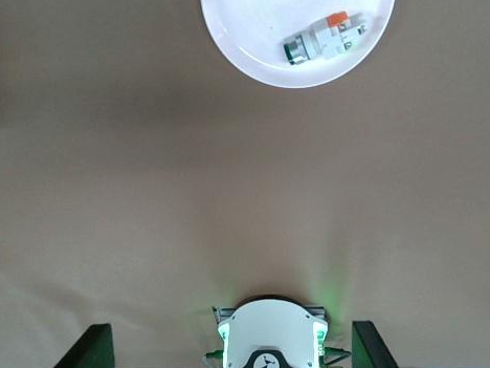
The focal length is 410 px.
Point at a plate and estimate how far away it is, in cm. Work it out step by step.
Position in the image: (250, 23)
Edges: (202, 8), (392, 8)
Size in pixels = 392 - 202 = 190 px
Physical size: about 18.6 cm
Distance from the camera = focal length * physical size / size in pixels = 410 * 18.6 / 190 = 40.1 cm
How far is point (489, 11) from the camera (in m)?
0.398
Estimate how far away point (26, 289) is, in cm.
68.9
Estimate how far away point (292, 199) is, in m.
0.547
